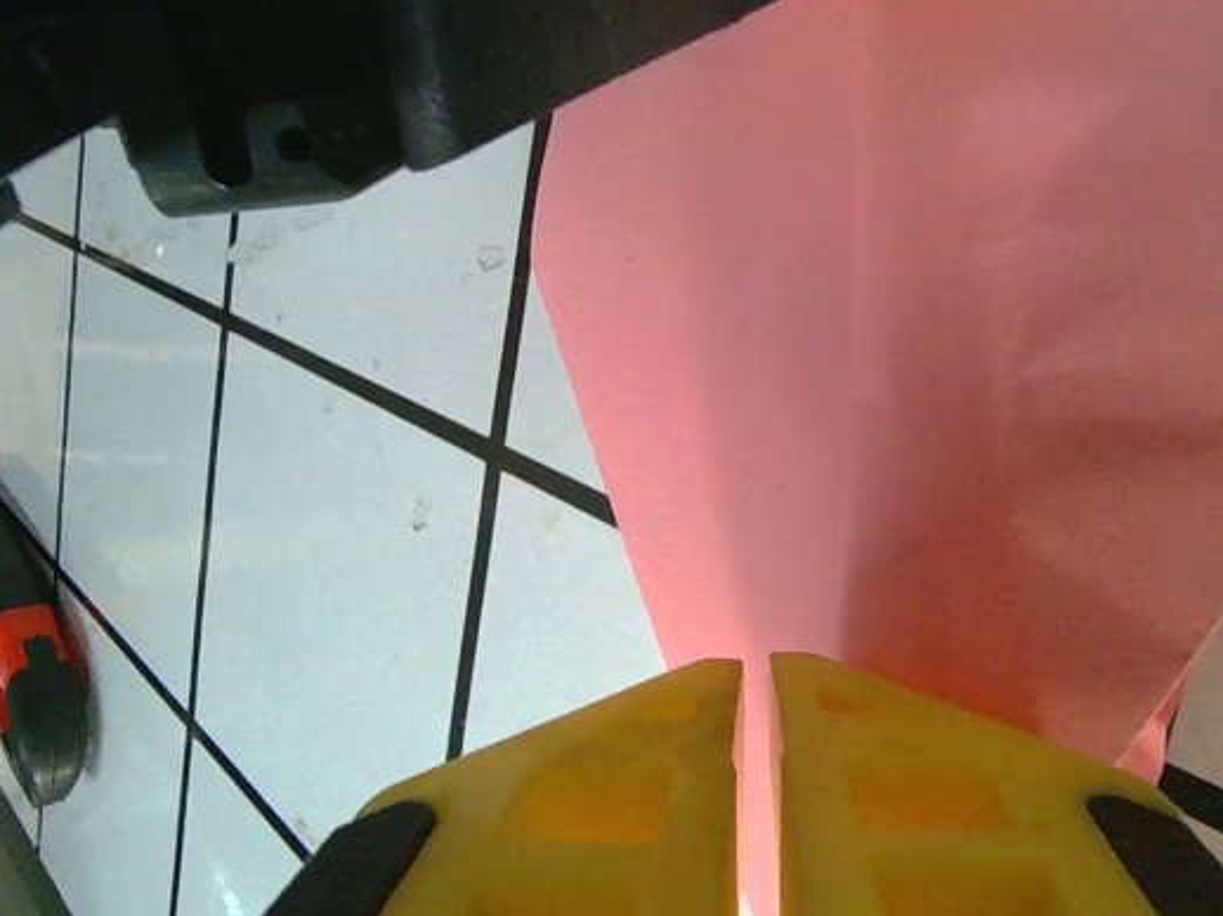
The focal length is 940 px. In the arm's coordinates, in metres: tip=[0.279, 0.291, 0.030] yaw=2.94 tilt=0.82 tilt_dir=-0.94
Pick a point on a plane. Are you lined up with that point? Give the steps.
Plane: pixel (1042, 258)
Going straight down, the gripper lands at: (854, 664)
Offset right in the image ≈ 0.025 m
Offset up in the image ≈ 0.045 m
Image right, in the arm's axes = (cos(yaw), sin(yaw)) = (cos(2.94), sin(2.94)) = (-0.980, 0.200)
Image up, in the arm's axes = (-sin(yaw), cos(yaw)) = (-0.200, -0.980)
Move = offset right * image right + offset up * image up = 0.025 * (-0.980, 0.200) + 0.045 * (-0.200, -0.980) = (-0.034, -0.039) m
Goal = tip + move = (0.279, 0.291) + (-0.034, -0.039) = (0.245, 0.252) m
Length of the move = sqrt((-0.034)^2 + (-0.039)^2) = 0.052 m
Lined up (within 0.02 m)? 0.052 >= 0.02, so no
